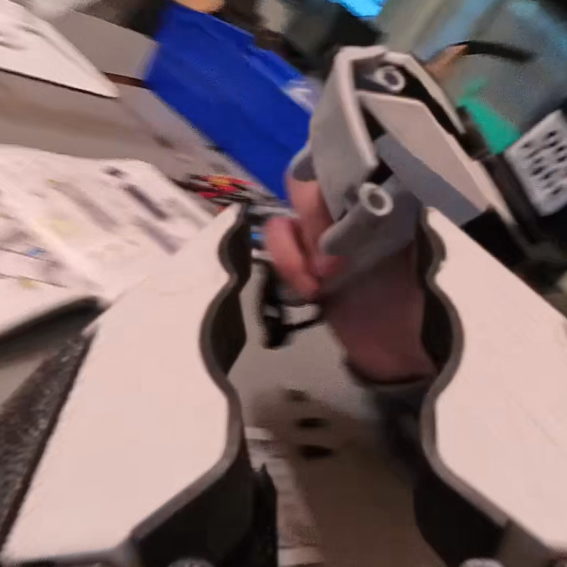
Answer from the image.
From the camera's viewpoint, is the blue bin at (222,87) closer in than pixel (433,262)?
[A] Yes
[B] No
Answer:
[B]
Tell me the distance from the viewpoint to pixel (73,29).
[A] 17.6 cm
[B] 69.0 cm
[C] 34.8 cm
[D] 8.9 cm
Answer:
[B]
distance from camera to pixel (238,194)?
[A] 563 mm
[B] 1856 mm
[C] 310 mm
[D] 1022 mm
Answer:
[A]
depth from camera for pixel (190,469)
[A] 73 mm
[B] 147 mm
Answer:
[A]
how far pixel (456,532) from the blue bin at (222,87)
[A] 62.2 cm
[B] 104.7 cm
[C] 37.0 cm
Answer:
[A]
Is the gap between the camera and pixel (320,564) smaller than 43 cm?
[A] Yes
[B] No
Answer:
[A]
